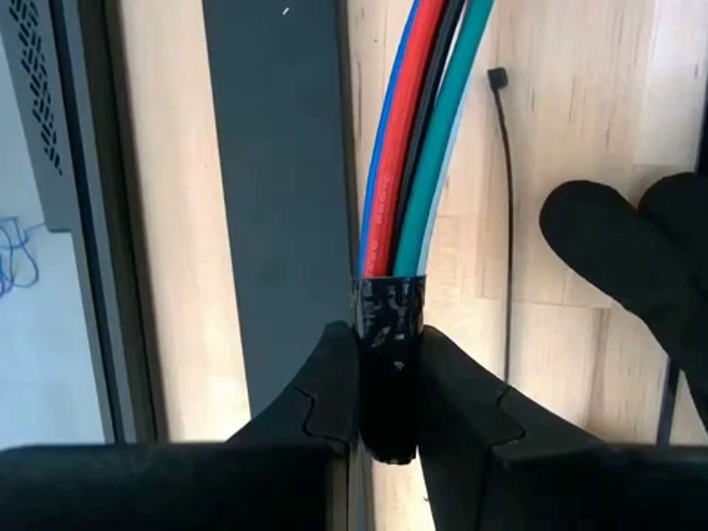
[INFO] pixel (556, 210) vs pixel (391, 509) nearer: pixel (556, 210)
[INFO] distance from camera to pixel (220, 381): 211 mm
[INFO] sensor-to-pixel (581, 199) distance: 143 mm
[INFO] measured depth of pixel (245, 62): 169 mm
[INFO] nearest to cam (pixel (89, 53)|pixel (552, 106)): pixel (552, 106)
